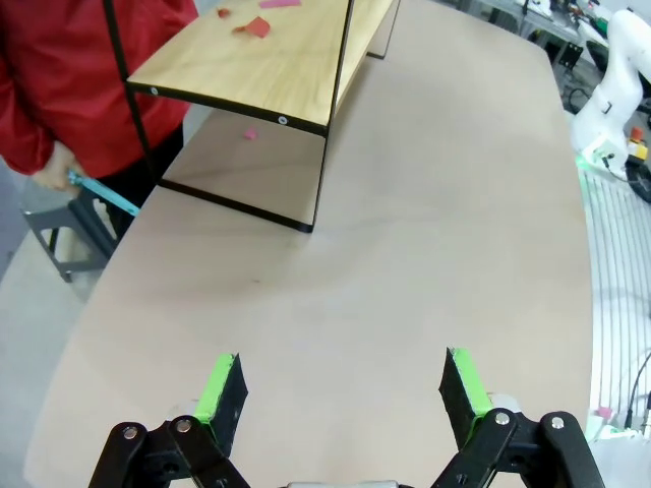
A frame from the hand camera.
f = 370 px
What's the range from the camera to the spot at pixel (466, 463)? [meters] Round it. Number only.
0.08
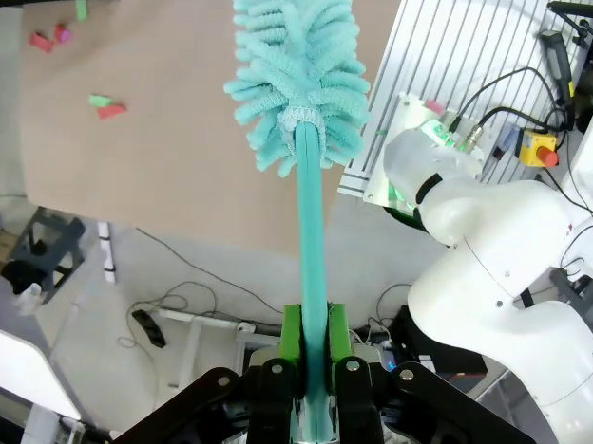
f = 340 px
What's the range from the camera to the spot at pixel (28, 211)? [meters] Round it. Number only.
1.56
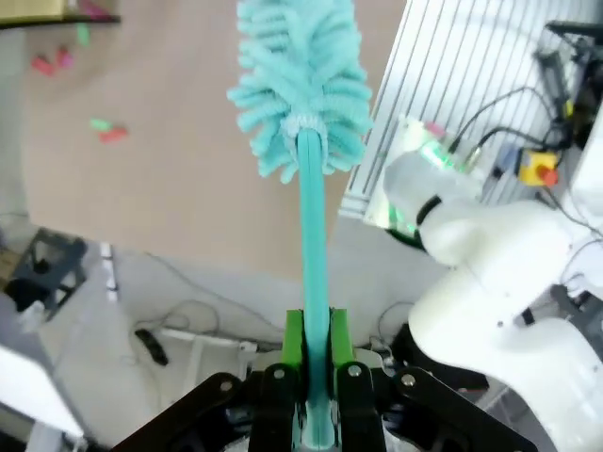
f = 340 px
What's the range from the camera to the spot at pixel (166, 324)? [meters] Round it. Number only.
1.90
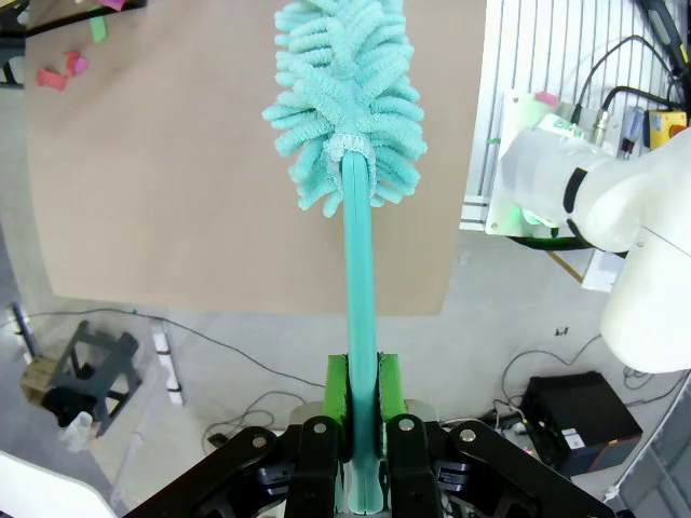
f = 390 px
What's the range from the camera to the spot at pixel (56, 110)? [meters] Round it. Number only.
0.38
